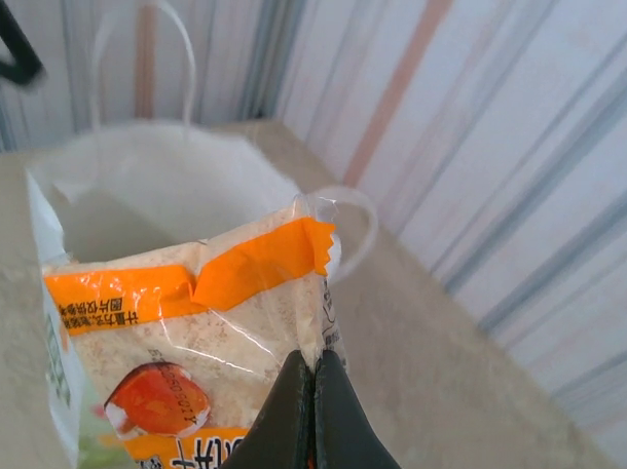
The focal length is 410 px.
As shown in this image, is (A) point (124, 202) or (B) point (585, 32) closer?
(A) point (124, 202)

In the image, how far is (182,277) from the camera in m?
0.104

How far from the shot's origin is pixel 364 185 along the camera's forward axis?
75.5cm

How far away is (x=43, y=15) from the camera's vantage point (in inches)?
22.03

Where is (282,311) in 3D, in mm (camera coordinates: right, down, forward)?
(-7, 18, 96)

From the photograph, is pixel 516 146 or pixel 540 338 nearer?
pixel 516 146

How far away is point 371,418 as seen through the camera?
0.485 metres

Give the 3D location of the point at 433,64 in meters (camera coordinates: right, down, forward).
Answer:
(0.176, -0.250, 0.594)

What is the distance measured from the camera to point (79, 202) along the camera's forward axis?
31.7 cm

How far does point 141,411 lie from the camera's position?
0.112 meters

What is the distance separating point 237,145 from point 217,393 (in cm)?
27.8

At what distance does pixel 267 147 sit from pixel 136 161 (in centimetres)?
48.4

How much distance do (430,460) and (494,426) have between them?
117mm

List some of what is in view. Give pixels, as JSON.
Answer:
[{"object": "orange-and-clear snack packet", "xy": [186, 320]}]

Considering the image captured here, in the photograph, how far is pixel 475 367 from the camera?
1.923ft

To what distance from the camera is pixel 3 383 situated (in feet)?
1.280

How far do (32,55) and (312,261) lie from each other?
20.8 cm

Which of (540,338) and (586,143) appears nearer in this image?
(586,143)
